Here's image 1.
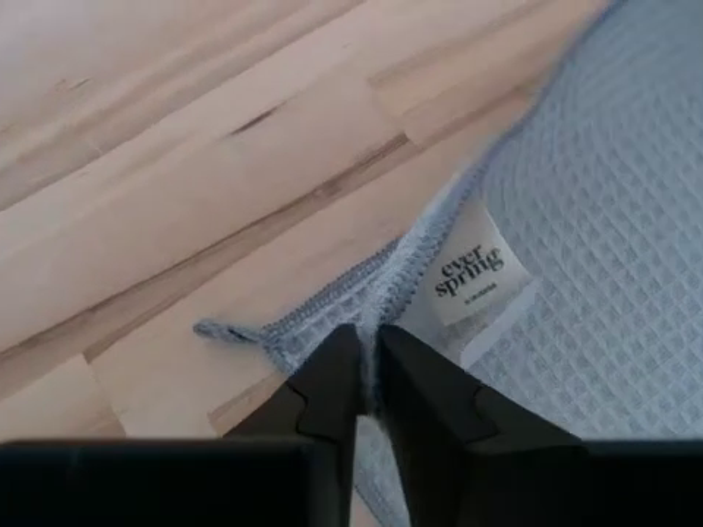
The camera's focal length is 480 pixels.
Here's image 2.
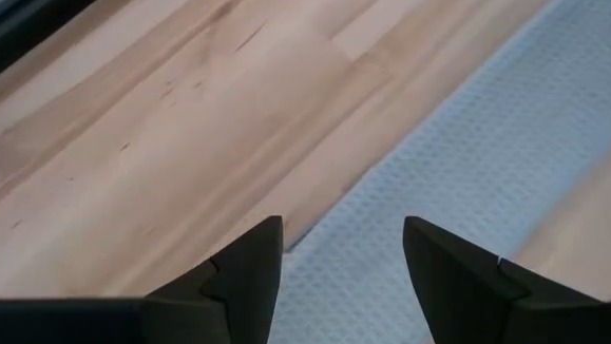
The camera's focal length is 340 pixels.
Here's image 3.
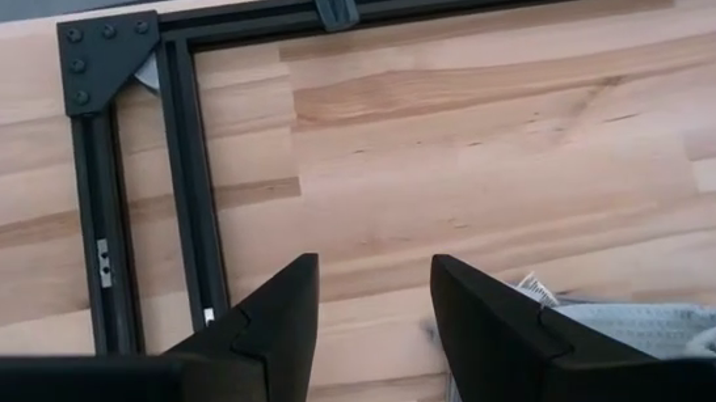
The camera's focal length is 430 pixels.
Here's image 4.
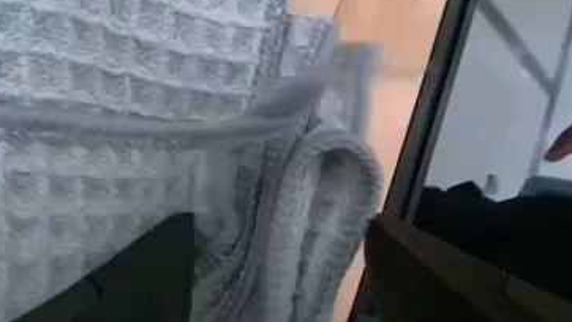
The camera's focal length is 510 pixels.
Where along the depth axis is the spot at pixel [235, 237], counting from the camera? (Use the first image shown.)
Approx. 187 millimetres.
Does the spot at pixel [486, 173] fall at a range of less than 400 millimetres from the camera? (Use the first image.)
Yes.
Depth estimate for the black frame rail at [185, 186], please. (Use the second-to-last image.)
Approx. 248 millimetres.
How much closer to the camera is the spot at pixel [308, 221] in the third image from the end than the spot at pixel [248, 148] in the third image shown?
56 millimetres.
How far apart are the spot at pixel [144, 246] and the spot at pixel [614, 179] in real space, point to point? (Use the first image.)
Approx. 189 millimetres.
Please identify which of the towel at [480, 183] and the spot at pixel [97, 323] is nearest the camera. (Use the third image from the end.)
The spot at pixel [97, 323].
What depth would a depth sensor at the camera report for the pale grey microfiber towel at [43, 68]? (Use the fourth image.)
Approx. 86 millimetres.
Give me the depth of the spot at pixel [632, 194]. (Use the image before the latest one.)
Approx. 297 millimetres.
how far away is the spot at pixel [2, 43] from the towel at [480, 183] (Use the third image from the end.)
Approx. 319 millimetres.
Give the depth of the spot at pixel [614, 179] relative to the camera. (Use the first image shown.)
Approx. 192 millimetres.
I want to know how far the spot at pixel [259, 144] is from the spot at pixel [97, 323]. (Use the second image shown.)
Approx. 192 millimetres.
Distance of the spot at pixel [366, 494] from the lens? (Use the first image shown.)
Approx. 170 millimetres.
